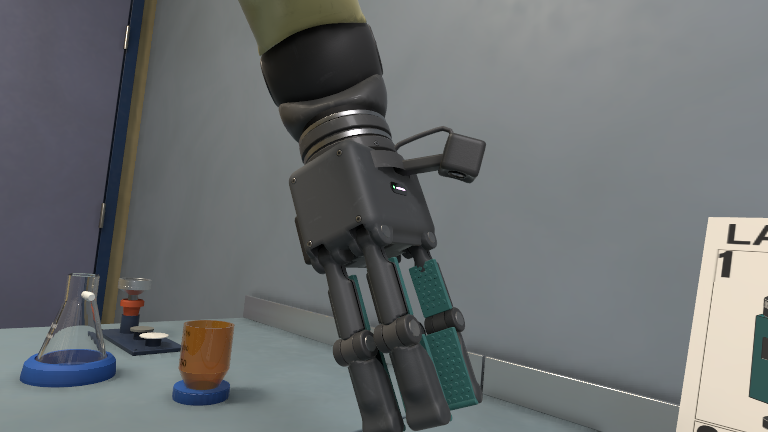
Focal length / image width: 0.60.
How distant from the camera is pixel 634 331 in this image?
2.062 feet

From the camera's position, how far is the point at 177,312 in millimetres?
1574

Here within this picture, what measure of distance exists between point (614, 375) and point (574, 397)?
2.45 inches

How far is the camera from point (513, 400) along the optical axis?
0.710 metres

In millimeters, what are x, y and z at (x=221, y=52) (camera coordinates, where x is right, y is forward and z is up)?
(-551, 1578, 555)

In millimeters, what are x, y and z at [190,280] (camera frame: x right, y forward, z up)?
(-639, 1536, -213)

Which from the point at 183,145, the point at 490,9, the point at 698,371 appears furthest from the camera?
the point at 183,145

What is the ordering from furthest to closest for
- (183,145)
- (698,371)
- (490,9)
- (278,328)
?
(183,145) > (278,328) > (490,9) > (698,371)

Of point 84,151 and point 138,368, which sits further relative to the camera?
point 84,151

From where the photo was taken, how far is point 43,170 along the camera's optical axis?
5.751 feet

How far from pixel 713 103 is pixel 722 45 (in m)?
0.076

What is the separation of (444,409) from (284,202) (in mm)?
1036

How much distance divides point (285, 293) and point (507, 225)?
24.78 inches

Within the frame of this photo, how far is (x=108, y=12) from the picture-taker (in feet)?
6.243

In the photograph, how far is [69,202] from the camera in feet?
5.955

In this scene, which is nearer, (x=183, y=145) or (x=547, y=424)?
(x=547, y=424)

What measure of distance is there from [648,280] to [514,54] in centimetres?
42.8

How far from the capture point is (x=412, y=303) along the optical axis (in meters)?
0.893

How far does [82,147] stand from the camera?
184.4cm

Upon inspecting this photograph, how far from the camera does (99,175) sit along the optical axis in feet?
6.197

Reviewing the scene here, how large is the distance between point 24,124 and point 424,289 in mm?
1985

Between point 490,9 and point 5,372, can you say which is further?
point 490,9

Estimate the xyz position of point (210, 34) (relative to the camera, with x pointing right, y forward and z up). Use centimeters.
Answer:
(-61.7, 165.4, 64.6)
